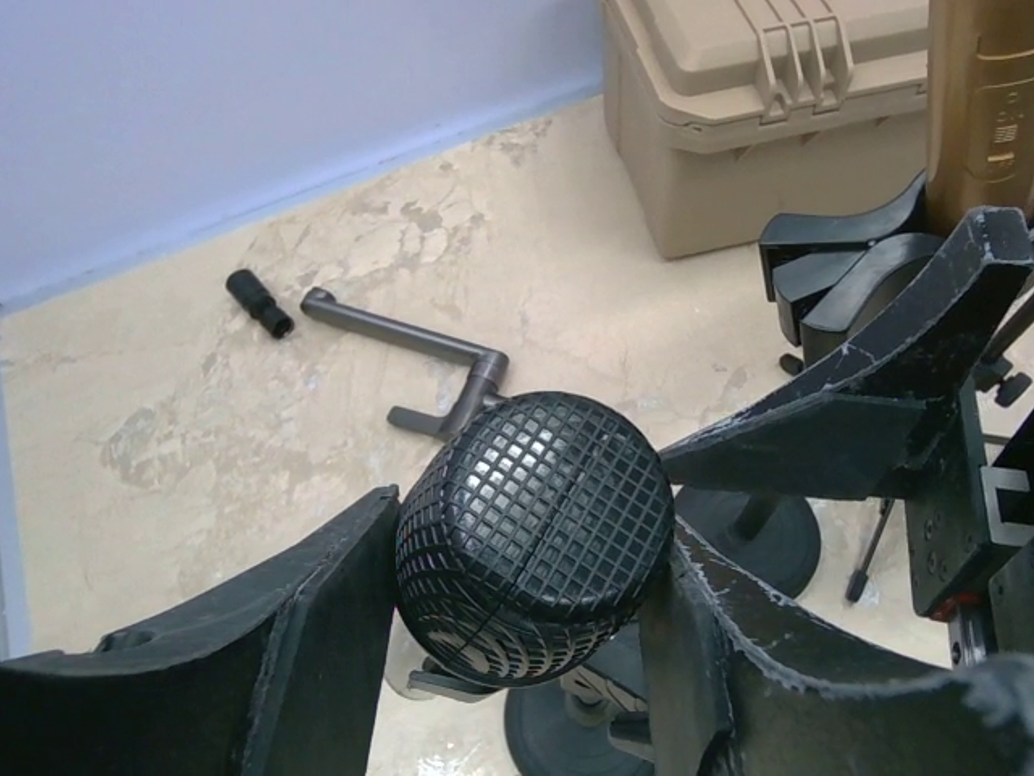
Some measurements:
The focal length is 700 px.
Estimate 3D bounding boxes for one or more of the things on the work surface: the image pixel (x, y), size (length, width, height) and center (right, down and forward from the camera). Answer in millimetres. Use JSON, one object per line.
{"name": "small black cylinder", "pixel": [244, 286], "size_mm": [72, 26, 25], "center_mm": [-225, -70, 627]}

